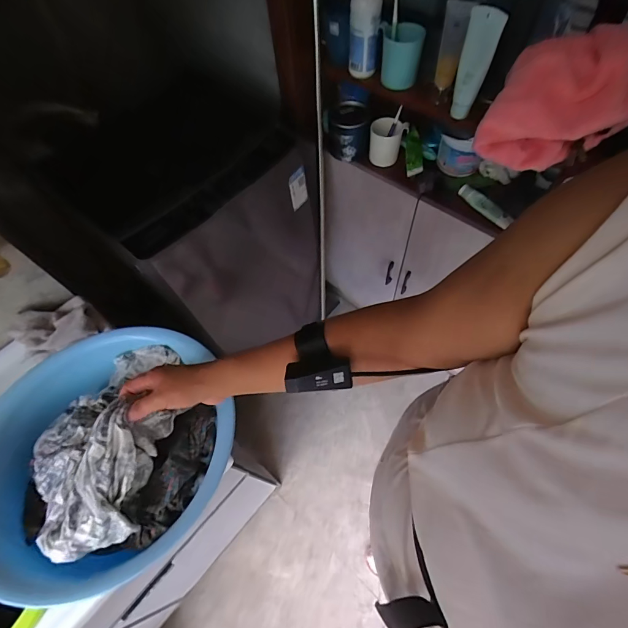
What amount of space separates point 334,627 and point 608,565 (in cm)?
122.2

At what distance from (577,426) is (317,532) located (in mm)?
1236

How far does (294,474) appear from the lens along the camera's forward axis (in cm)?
129.4

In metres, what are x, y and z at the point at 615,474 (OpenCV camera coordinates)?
(0.157, 0.083, 0.187)

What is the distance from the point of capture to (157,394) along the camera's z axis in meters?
0.427

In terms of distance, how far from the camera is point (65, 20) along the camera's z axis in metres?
0.856

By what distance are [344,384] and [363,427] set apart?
3.280ft

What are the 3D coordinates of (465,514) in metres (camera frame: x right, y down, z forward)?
(0.121, 0.159, 0.289)

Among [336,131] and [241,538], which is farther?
[241,538]

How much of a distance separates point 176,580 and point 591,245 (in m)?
1.191

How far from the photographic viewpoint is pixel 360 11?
2.193ft

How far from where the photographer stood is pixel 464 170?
2.922 feet

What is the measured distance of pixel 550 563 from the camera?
0.736 feet

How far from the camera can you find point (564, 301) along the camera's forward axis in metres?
0.204

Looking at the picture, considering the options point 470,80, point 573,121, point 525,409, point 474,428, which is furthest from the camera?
point 470,80

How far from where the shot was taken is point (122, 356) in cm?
62.1

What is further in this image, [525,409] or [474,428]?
[474,428]

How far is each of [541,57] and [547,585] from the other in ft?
2.225

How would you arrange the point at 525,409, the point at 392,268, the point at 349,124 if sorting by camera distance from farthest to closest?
the point at 392,268, the point at 349,124, the point at 525,409

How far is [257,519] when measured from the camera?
1.249 metres

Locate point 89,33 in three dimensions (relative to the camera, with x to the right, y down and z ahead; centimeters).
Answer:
(-57.7, -72.1, 89.1)

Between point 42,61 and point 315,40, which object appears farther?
point 42,61

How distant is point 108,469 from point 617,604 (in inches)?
18.37
